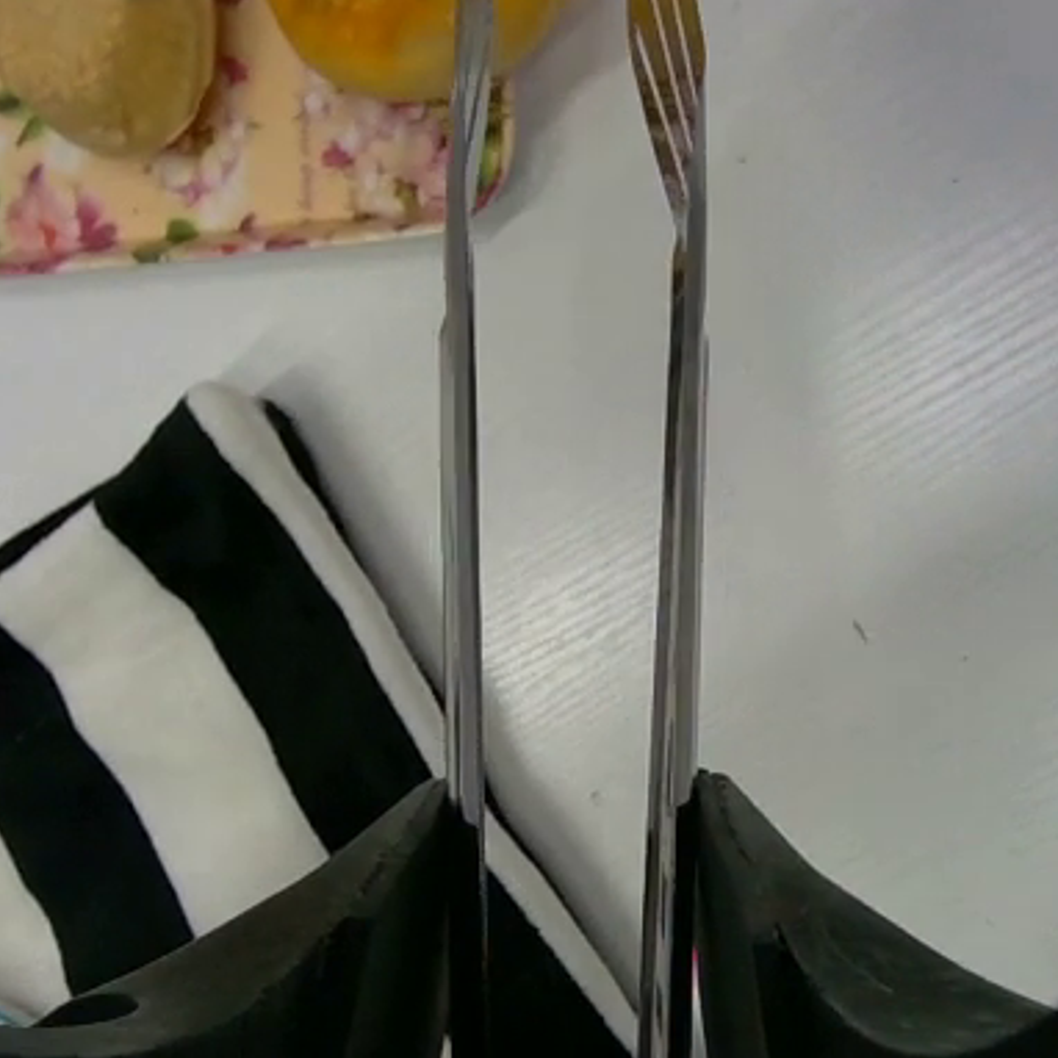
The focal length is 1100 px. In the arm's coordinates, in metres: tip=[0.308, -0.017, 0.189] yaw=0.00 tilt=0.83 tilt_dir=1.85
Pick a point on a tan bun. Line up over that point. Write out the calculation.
Tan bun: at (114, 56)
Where the gripper would land: (769, 675)
Offset right in the image ≈ -0.165 m
Offset up in the image ≈ 0.168 m
Image right, in the arm's axes = (cos(yaw), sin(yaw)) = (cos(0.00), sin(0.00)) = (1.000, 0.000)
Image up, in the arm's axes = (-sin(yaw), cos(yaw)) = (0.000, 1.000)
Move = offset right × image right + offset up × image up = -0.165 × (1.000, 0.000) + 0.168 × (0.000, 1.000) = (-0.165, 0.168) m
Goal = tip + move = (0.308, -0.017) + (-0.165, 0.168) = (0.143, 0.151) m
Distance to move = √((-0.165)² + 0.168²) = 0.235 m
Lined up to begin with (within 0.02 m)? 0.235 ≥ 0.02, so no
